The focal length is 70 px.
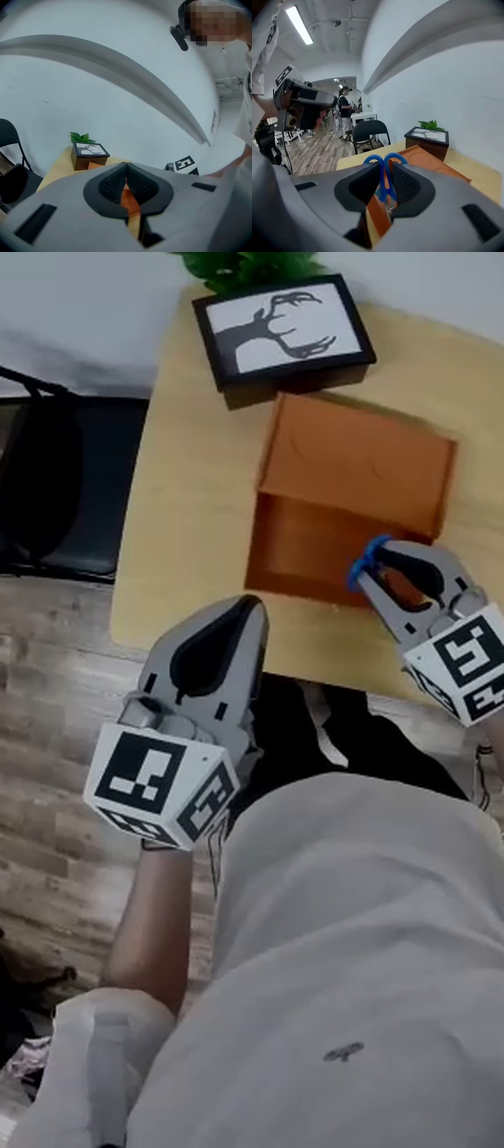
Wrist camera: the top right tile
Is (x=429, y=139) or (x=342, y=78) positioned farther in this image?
(x=342, y=78)

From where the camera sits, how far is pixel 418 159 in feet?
0.789

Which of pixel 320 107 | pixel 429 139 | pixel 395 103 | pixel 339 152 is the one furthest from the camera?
pixel 339 152

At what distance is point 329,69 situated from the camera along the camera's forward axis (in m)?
2.273

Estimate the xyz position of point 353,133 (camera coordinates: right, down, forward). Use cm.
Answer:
(-30.4, 9.5, 91.1)

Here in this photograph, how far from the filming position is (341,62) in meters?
2.327

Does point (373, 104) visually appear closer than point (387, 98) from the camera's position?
No

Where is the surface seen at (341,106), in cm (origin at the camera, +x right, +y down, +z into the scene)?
(-84.4, -44.6, 163.4)

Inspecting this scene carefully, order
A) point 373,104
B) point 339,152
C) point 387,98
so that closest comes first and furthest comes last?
1. point 387,98
2. point 339,152
3. point 373,104

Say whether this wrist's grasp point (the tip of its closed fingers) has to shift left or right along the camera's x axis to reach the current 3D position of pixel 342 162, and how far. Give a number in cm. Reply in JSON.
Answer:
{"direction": "left", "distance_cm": 20.7}

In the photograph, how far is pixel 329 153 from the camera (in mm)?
1620

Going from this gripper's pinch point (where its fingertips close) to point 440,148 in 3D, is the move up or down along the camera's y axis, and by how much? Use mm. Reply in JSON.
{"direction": "down", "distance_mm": 43}

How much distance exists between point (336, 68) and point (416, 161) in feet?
12.044

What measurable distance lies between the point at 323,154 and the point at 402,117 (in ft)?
6.512

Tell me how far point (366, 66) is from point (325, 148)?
94.91 inches

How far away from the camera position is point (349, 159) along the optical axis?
400 millimetres

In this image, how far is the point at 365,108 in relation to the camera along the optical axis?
2.913 m

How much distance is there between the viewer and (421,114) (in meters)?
0.535

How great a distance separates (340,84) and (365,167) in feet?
18.346

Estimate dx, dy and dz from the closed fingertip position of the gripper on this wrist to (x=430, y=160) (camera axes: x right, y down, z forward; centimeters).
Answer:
(18.0, 7.4, 10.9)

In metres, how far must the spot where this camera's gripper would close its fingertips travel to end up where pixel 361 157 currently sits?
0.342

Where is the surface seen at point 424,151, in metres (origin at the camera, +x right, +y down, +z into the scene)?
(0.188, 0.106, 0.265)

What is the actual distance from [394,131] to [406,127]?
12.64 inches

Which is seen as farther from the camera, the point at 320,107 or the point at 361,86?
the point at 361,86

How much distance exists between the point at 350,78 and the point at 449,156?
3.685 m

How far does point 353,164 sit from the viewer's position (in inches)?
14.12

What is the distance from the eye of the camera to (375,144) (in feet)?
6.440
